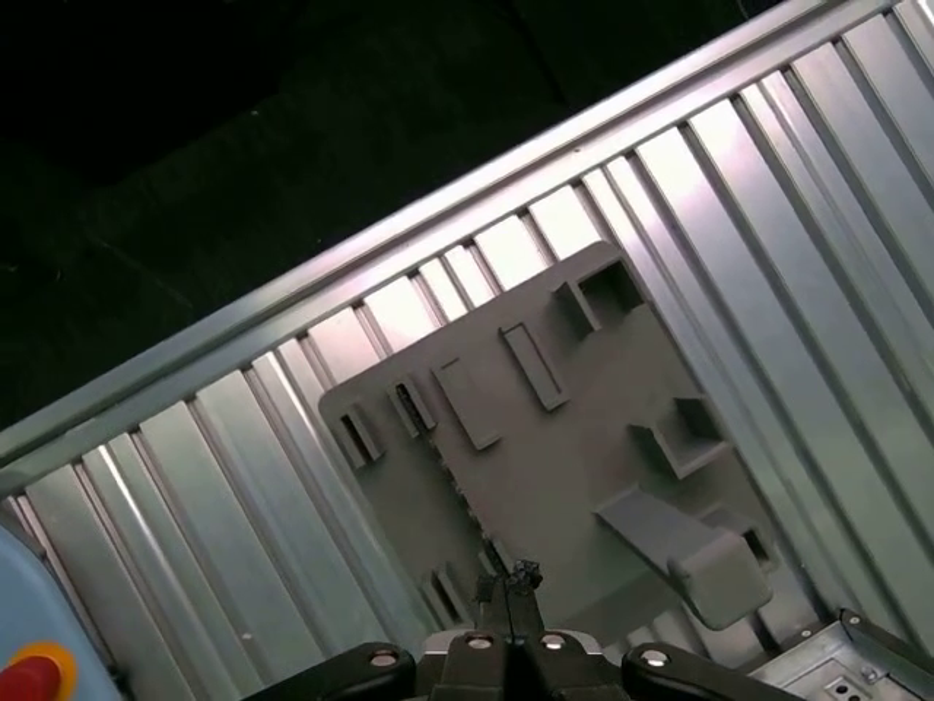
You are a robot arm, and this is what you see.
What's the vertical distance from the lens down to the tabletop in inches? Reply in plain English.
The lens's height over the tabletop is 14.2 inches.
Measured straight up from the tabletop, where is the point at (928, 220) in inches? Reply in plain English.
Relative to the tabletop, the height of the point at (928, 220) is 0.0 inches.
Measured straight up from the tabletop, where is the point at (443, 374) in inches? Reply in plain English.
The point at (443, 374) is 0.7 inches above the tabletop.
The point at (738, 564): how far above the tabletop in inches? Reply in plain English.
Relative to the tabletop, the height of the point at (738, 564) is 5.7 inches.
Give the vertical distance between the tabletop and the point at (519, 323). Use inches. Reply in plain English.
Relative to the tabletop, the height of the point at (519, 323) is 0.7 inches.
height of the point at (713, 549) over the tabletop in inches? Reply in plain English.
The point at (713, 549) is 5.6 inches above the tabletop.
